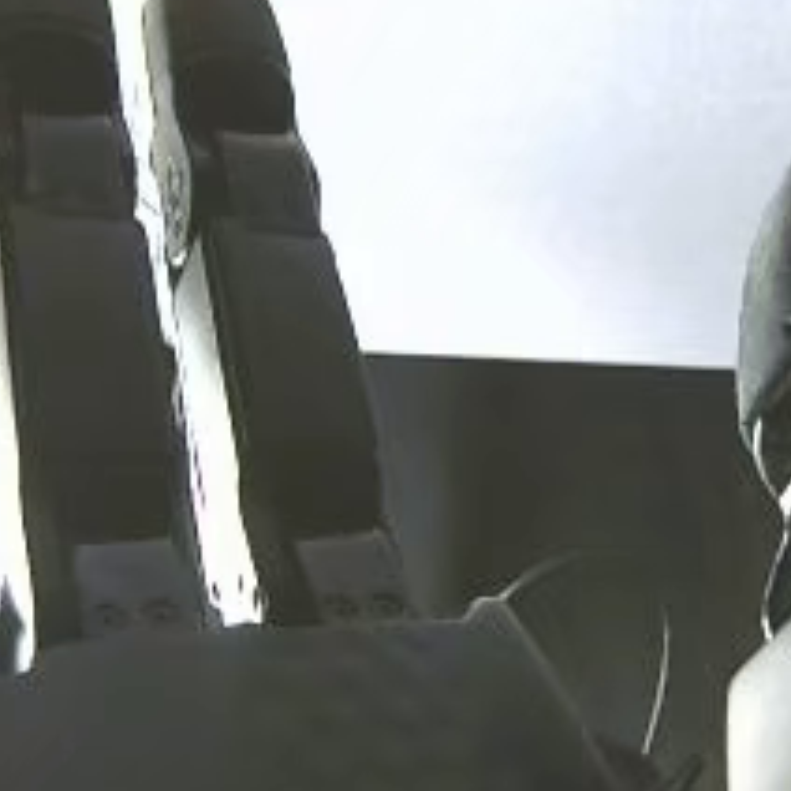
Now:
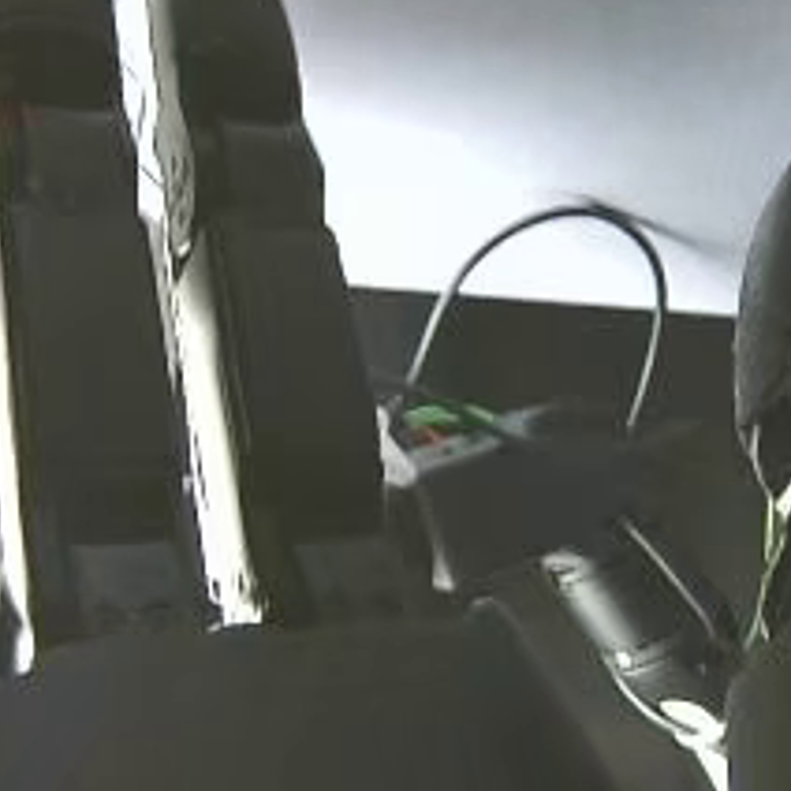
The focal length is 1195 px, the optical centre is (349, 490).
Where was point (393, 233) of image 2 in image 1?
[415, 306]
